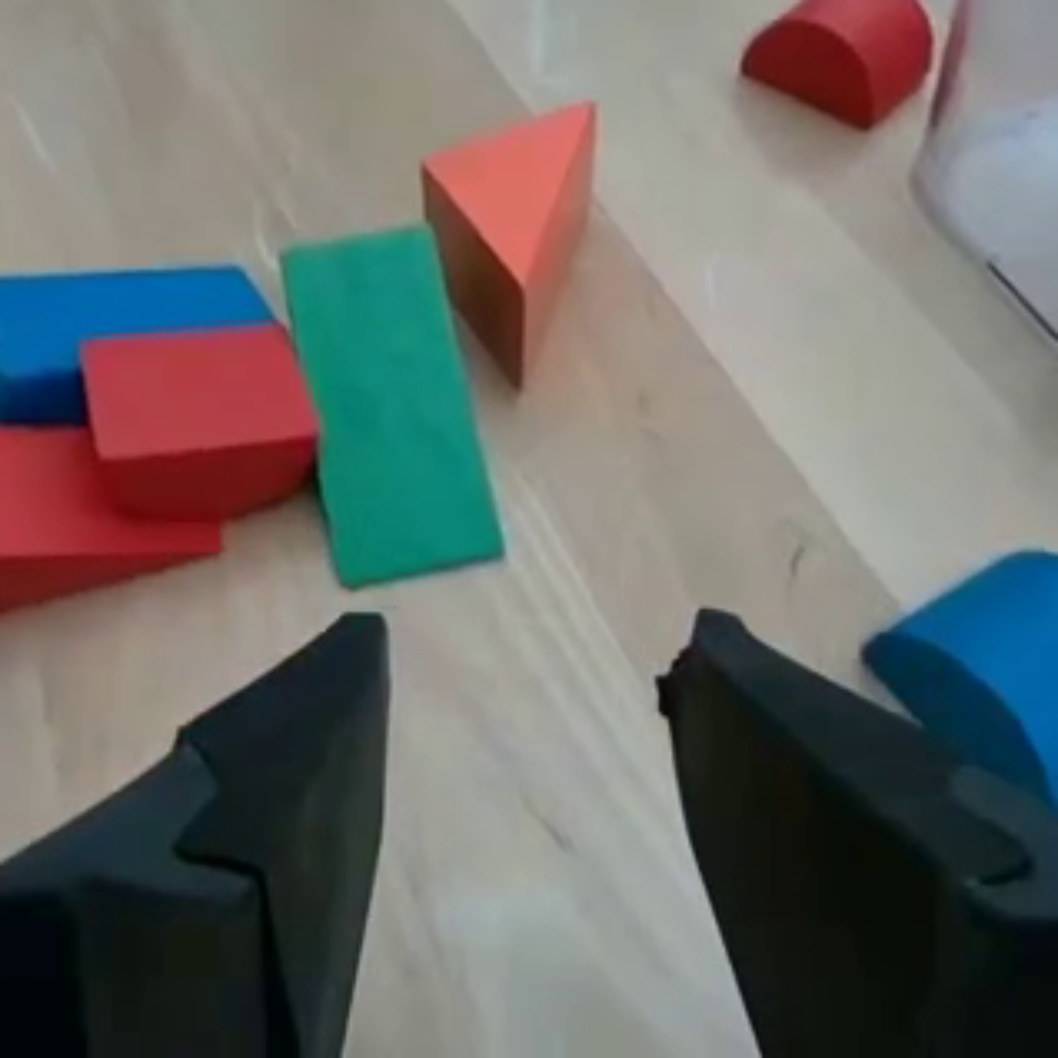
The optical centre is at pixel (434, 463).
<question>Locate the green bar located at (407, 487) in 3D relative to the camera. Output x, y, z in centimetres, where the axes are x right, y down, z forward.</question>
<answer>(-0.5, 0.4, 19.6)</answer>
